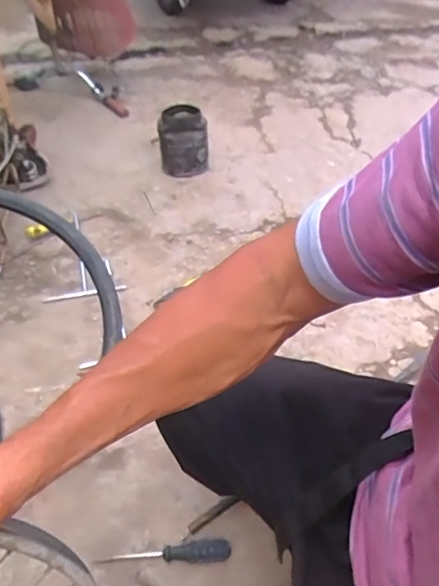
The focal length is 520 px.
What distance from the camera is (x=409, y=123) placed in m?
2.02

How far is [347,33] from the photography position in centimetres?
257.6

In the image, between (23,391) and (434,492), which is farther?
(23,391)

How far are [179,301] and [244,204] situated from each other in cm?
107.8

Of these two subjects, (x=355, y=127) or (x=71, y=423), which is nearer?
(x=71, y=423)

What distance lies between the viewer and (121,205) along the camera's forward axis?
147.5 centimetres

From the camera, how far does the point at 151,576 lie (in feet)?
2.46

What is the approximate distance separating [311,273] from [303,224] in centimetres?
3.7

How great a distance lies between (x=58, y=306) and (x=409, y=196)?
37.77 inches

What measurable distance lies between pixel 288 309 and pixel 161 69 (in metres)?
2.03

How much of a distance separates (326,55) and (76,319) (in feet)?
6.15

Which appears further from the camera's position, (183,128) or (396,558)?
(183,128)

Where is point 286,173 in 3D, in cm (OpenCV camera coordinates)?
(20.7, -36.9, 159.2)

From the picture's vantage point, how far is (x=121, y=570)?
0.75 metres

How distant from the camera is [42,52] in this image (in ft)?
7.51

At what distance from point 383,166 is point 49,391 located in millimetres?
813

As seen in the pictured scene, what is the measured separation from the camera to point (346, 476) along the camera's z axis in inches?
18.86

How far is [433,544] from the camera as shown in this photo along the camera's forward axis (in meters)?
0.32

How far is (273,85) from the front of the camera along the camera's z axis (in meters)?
2.07

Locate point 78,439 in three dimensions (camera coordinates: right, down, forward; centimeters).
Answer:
(-10.3, 10.7, 38.2)

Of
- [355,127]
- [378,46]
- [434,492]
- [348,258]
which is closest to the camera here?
[434,492]

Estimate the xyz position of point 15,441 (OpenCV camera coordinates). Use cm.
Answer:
(-14.7, 10.7, 37.6)

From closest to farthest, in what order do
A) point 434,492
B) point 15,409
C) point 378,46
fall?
1. point 434,492
2. point 15,409
3. point 378,46
